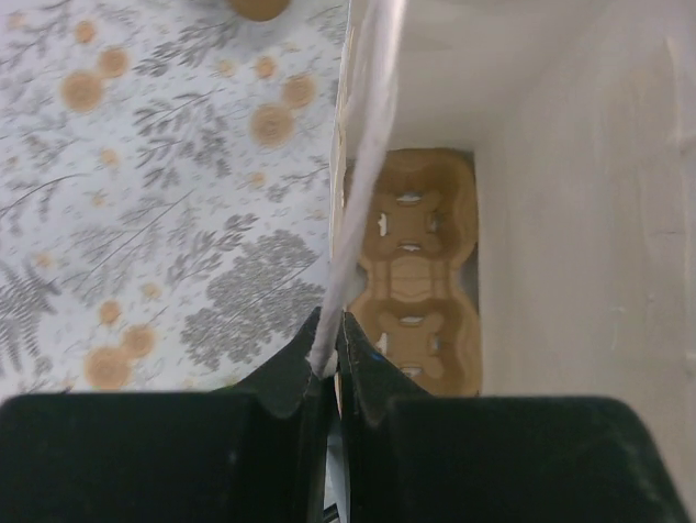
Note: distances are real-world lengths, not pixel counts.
the spot at pixel (56, 32)–the spot at pixel (316, 324) distance: 17.6 inches
the spot at pixel (183, 326) compared to the spot at pixel (316, 324), nearer: the spot at pixel (316, 324)
the spot at pixel (549, 321) or the spot at pixel (267, 211) nearer camera: the spot at pixel (549, 321)
the spot at pixel (267, 211) → the spot at pixel (158, 407) length: 15.0 inches
deeper object, the spot at pixel (158, 407) vs the spot at pixel (171, 53): the spot at pixel (171, 53)
the spot at pixel (56, 32) range from camera: 15.6 inches
